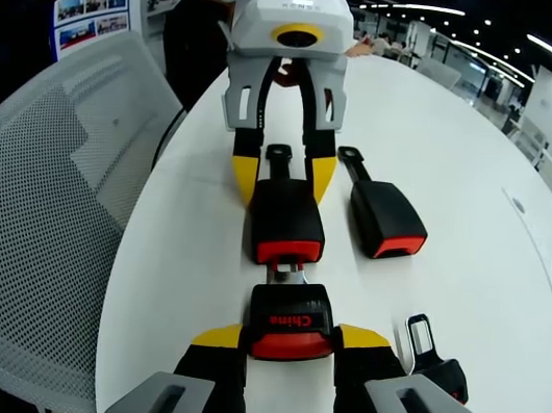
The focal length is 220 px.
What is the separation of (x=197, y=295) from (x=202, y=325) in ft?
0.075

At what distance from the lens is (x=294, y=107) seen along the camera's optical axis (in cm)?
36.0

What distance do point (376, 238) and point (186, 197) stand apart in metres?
0.179

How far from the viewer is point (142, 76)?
26.5cm

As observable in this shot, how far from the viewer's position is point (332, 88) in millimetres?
161

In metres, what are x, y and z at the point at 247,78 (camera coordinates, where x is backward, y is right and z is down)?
(-0.151, -0.023, -0.100)

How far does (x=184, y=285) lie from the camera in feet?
0.494

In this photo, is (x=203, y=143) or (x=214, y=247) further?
(x=203, y=143)

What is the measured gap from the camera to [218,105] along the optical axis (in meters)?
0.367

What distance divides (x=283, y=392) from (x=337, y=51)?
22.7cm

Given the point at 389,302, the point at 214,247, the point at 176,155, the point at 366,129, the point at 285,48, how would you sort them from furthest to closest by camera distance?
the point at 366,129 > the point at 176,155 > the point at 214,247 > the point at 389,302 > the point at 285,48

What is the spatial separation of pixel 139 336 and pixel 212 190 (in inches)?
6.02

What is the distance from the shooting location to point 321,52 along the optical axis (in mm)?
128

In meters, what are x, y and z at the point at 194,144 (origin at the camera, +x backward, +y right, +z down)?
(-0.278, -0.111, -0.086)

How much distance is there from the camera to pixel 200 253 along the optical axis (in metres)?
0.170

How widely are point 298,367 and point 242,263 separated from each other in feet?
0.289

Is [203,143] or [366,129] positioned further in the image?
[366,129]

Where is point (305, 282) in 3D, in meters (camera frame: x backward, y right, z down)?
(-0.149, 0.021, 0.054)

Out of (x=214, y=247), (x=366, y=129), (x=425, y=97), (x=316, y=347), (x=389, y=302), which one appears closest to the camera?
(x=316, y=347)

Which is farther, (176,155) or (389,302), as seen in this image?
(176,155)

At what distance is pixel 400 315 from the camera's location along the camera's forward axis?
5.30 inches

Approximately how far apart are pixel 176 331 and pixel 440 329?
20.5 centimetres

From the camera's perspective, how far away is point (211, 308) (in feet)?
0.459
